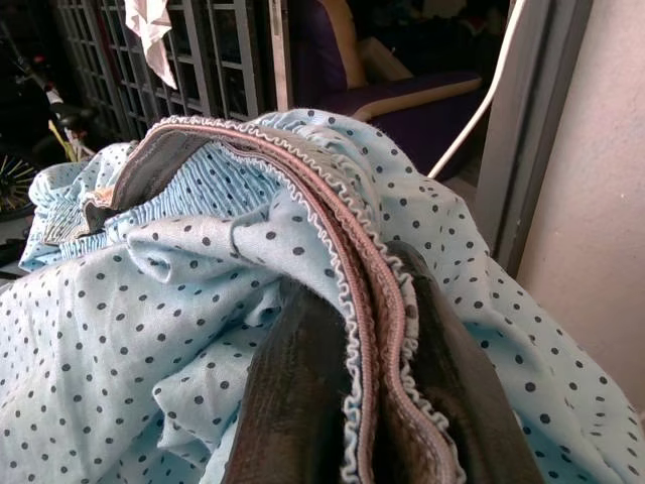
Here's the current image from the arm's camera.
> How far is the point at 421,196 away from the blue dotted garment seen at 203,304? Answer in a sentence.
In the real scene, the point at 421,196 and the blue dotted garment seen at 203,304 are separated by 6.4 cm, point to point.
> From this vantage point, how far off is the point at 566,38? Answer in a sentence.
The distance from the camera to the point at 566,38 comes out to 44.8 cm.
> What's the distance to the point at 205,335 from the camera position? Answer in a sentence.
The distance from the camera to the point at 205,335 is 9.2 cm.
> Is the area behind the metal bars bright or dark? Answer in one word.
Dark
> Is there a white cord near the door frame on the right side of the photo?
Yes, a white cord hangs near the door frame on the right.
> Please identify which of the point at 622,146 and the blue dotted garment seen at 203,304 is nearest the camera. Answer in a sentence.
The nearer to the camera, of the point at 622,146 and the blue dotted garment seen at 203,304, is the blue dotted garment seen at 203,304.
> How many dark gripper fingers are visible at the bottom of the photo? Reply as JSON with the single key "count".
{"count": 2}
